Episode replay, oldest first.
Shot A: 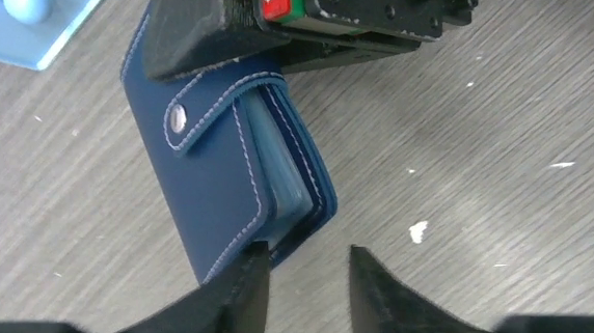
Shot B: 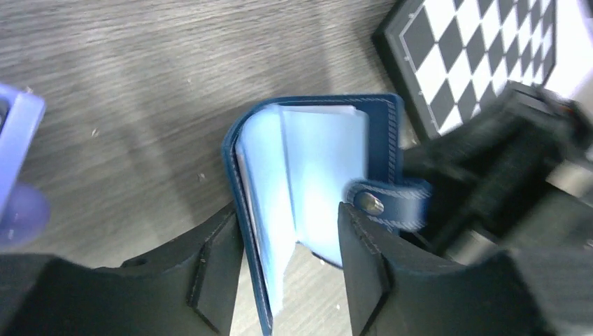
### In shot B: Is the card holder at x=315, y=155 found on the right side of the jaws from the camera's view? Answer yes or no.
yes

